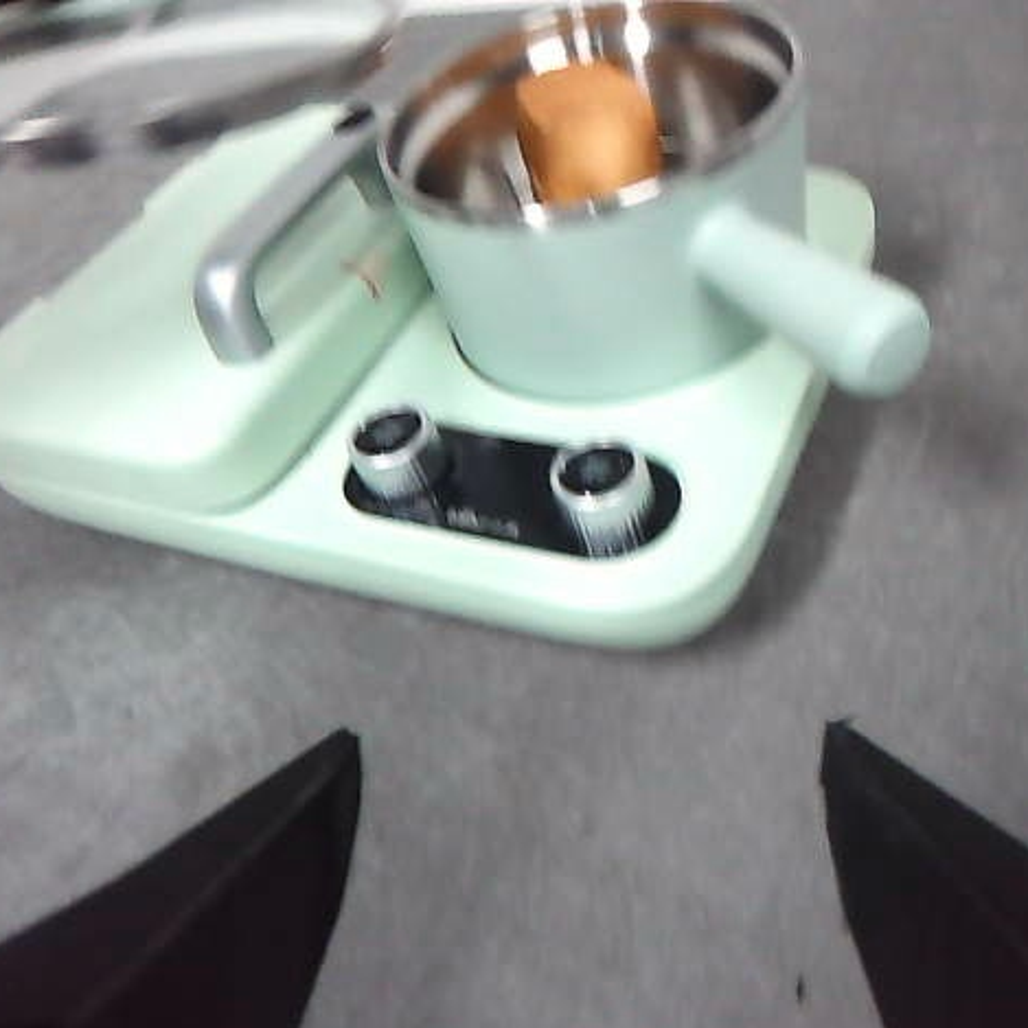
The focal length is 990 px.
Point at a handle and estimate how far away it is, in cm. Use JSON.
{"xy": [862, 327], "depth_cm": 28.0}
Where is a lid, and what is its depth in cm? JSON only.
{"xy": [101, 393], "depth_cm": 39.8}
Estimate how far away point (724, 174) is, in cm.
32.3
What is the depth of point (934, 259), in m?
0.477
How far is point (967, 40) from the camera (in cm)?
60.6
